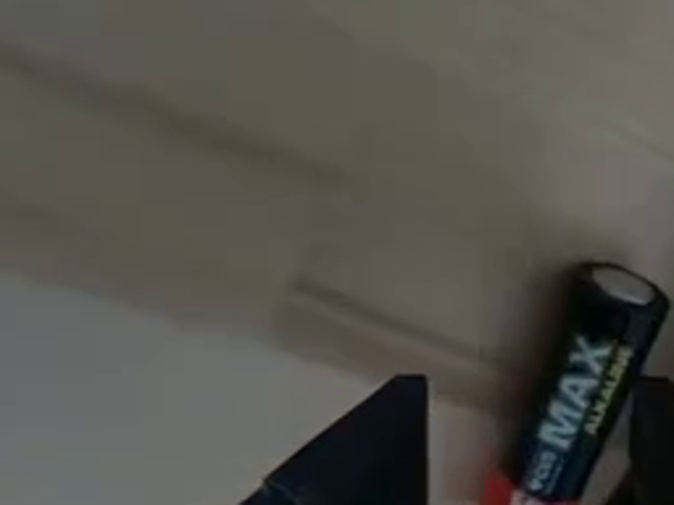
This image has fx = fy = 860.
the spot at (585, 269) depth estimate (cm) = 12.2
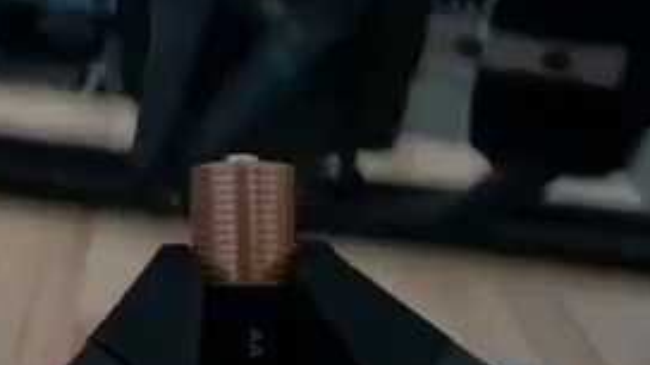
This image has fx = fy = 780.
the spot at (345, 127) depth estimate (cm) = 18.7
